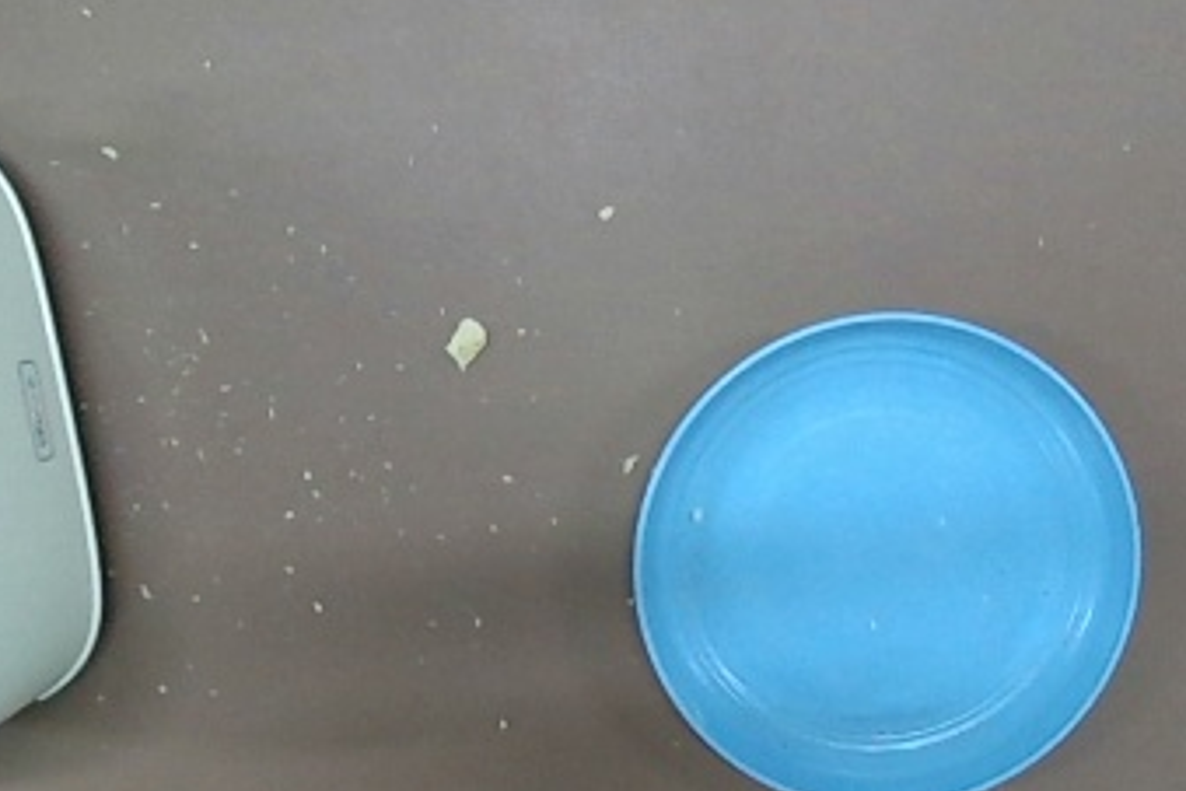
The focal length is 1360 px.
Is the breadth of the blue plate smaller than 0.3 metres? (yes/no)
Yes

